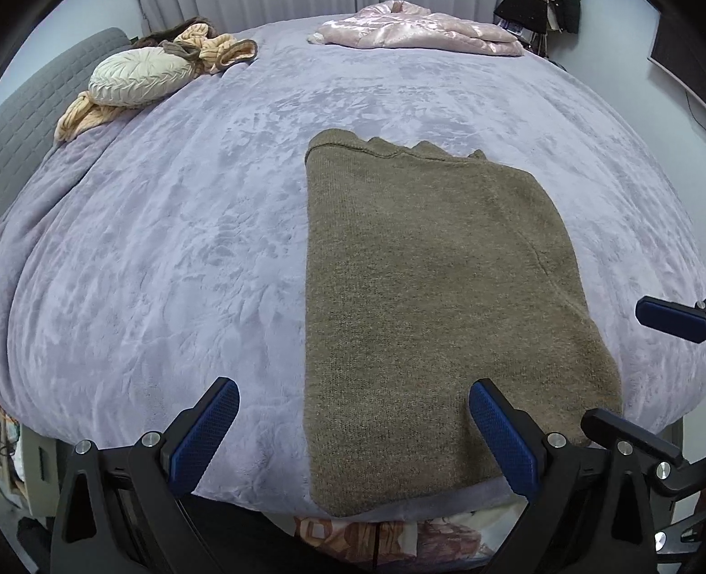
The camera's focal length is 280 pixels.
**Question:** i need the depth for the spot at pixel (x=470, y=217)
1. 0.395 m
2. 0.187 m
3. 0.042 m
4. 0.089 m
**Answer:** 2.

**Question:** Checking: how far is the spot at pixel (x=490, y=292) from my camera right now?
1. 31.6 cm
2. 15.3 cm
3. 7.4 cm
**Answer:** 2.

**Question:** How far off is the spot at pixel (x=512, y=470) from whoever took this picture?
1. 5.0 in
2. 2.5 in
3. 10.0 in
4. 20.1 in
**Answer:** 2.

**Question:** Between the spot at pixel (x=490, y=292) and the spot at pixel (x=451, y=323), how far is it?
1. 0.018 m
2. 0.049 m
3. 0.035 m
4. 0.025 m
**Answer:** 3.

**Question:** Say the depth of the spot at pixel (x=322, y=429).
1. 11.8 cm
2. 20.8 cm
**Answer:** 1.

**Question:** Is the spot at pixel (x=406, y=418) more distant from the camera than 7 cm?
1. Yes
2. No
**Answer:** 1.

